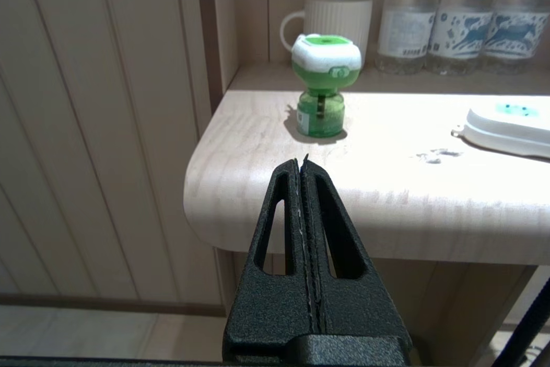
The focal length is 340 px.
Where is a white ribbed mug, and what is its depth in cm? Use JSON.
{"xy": [334, 14], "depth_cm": 42.4}
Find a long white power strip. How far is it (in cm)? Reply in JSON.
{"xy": [522, 129], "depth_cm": 27.2}
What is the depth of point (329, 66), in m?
0.273
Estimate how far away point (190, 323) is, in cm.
100.5
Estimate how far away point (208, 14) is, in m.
0.365
